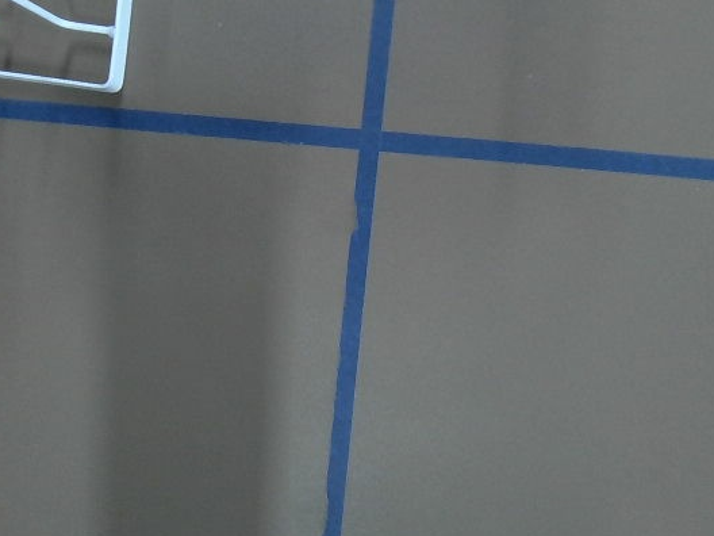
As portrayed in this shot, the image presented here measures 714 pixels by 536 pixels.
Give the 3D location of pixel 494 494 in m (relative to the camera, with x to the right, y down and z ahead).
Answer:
(0.069, 0.114, 0.323)

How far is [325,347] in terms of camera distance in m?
0.315

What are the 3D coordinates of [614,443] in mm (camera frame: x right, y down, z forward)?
(128, 87, 319)

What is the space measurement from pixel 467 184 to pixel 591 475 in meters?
0.159

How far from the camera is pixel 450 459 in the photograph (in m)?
0.321

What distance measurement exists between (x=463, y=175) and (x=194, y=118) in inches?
5.25

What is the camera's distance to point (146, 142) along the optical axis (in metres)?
0.302

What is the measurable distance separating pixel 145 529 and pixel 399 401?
149 millimetres

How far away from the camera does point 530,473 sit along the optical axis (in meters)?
0.321

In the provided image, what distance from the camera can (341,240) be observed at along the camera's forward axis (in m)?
0.307

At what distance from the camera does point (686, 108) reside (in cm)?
29.6

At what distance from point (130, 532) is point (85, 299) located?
0.124 metres

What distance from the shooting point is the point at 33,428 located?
320 mm

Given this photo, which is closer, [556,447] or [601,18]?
[601,18]

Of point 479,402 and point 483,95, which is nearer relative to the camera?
point 483,95

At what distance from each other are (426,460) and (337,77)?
0.195 metres

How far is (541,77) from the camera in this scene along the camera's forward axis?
29.5 centimetres

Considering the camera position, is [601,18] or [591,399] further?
[591,399]

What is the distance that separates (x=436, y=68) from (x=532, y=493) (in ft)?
0.708

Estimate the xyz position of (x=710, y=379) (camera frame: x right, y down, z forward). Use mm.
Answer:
(173, 54, 314)

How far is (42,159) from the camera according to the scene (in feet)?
0.998
